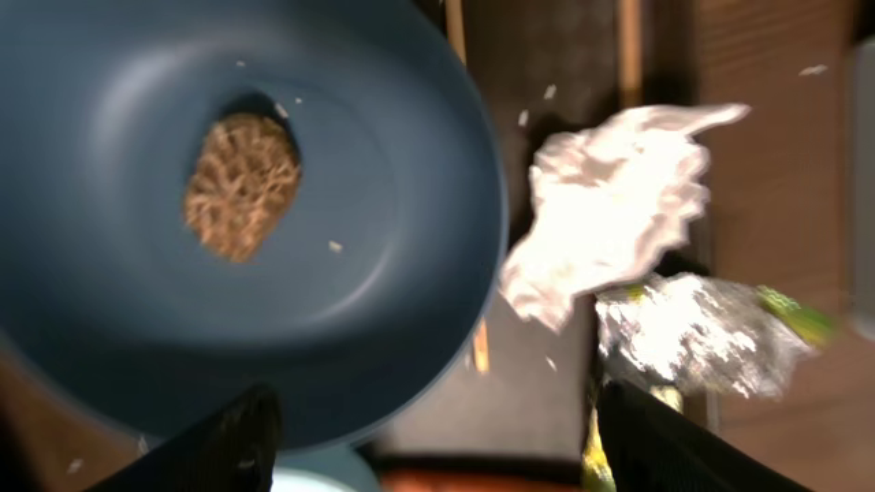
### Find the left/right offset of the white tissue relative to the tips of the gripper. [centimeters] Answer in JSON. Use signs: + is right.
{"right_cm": 7.7}

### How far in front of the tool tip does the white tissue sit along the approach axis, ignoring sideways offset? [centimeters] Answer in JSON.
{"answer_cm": 11.0}

